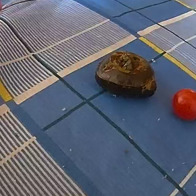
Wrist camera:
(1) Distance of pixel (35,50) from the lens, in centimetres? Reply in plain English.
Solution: From the lens, pixel (35,50) is about 21.7 cm away.
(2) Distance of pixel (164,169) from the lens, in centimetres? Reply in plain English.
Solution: From the lens, pixel (164,169) is about 14.9 cm away.
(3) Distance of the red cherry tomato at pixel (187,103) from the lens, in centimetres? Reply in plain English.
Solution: From the lens, the red cherry tomato at pixel (187,103) is about 17.0 cm away.
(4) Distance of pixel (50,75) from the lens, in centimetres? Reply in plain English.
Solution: From the lens, pixel (50,75) is about 19.7 cm away.
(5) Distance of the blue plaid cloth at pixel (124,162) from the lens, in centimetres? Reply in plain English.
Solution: From the lens, the blue plaid cloth at pixel (124,162) is about 14.9 cm away.
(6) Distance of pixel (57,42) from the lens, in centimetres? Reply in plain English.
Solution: From the lens, pixel (57,42) is about 23.0 cm away.
